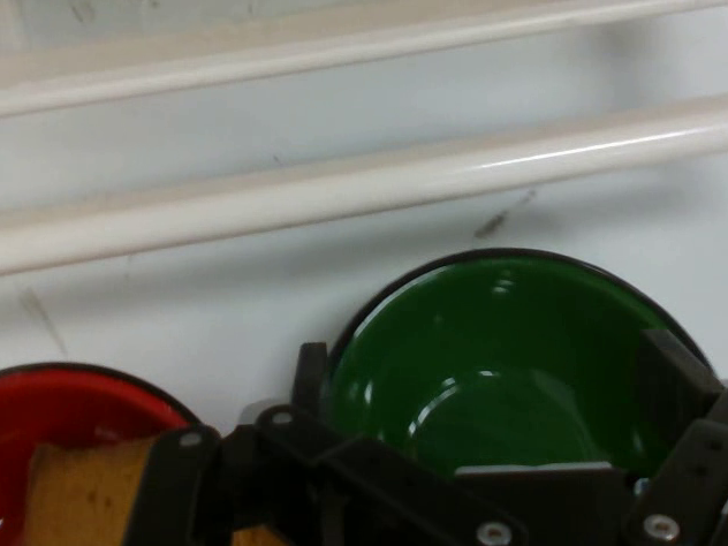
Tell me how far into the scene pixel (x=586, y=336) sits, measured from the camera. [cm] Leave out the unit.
27.6
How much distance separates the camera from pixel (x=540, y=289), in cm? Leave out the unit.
27.0
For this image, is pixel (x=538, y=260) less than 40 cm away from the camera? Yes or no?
Yes
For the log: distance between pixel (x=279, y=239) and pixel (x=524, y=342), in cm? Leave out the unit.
11.7
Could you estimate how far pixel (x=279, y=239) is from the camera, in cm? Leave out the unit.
31.5
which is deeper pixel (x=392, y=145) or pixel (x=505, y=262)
pixel (x=392, y=145)
